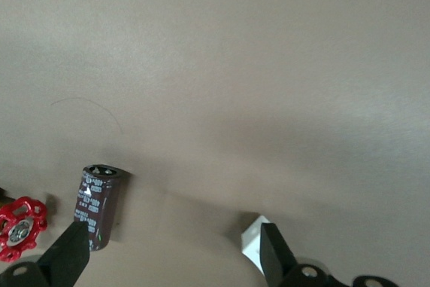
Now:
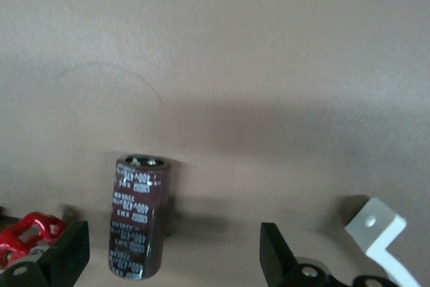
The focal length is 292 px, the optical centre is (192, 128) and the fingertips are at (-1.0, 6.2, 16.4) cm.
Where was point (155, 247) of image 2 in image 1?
[104, 230]
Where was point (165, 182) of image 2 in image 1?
[115, 187]
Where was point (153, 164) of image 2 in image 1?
[109, 173]
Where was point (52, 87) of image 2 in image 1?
[48, 111]
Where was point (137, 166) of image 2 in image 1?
[96, 173]
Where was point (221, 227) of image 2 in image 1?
[154, 223]
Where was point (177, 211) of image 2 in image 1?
[125, 208]
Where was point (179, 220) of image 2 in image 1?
[126, 214]
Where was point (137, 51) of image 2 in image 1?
[109, 93]
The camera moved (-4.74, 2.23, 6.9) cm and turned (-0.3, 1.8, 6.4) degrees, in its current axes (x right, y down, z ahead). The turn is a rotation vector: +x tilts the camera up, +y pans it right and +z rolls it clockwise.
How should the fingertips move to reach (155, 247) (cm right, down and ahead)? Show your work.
Match in image 1: (104, 230)
Lens distortion: small
Corrected for the turn = (104, 230) rotated by (0.3, -1.8, -6.4) degrees = (106, 239)
Shift in x = 106 - 155 = -49 px
Pixels from centre = 106 - 192 = -86 px
Depth = (focal length × move right - pixels from centre × move ahead) / shift = (292 × (-4.74) - (-86) × 6.9) / (-49) = (-1384.08 - (-593.4)) / (-49) = -790.68 / (-49) = 16.1 cm
Right of the camera = (x - centre x) × depth / focal length = (155 - 192) × 16.1 / 292 = -2.0 cm
Down from the camera = (y - centre y) × depth / focal length = (247 - 128) × 16.1 / 292 = 6.6 cm
From the fingertips = (right, down, depth) - fingertips = (-2.0, 6.6, 16.1) - (-1.0, 6.2, 16.4) = (-1.0, 0.4, -0.3) cm
Would closing now pinch that exact spot? yes
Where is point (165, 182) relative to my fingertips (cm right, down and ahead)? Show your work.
Match in image 1: (115, 187)
Lens distortion: small
Corrected for the turn = (115, 187) rotated by (0.3, -1.8, -6.4) degrees = (112, 195)
Shift in x = 112 - 165 = -53 px
Pixels from centre = 112 - 192 = -80 px
Depth = (focal length × move right - pixels from centre × move ahead) / shift = (292 × (-4.74) - (-80) × 6.9) / (-53) = (-1384.08 - (-552)) / (-53) = -832.08 / (-53) = 15.7 cm
Right of the camera = (x - centre x) × depth / focal length = (165 - 192) × 15.7 / 292 = -1.5 cm
Down from the camera = (y - centre y) × depth / focal length = (182 - 128) × 15.7 / 292 = 2.9 cm
From the fingertips = (right, down, depth) - fingertips = (-1.5, 2.9, 15.7) - (-1.0, 6.2, 16.4) = (-0.5, -3.3, -0.7) cm
Would closing now pinch that exact spot? no
